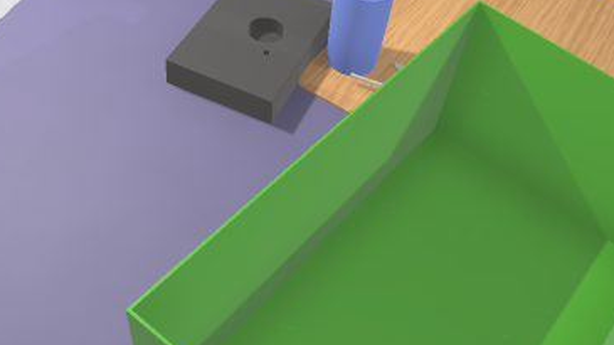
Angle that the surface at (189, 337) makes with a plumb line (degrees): 0 degrees
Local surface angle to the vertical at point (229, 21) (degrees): 90 degrees
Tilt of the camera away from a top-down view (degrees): 38 degrees
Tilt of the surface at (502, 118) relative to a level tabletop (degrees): 90 degrees
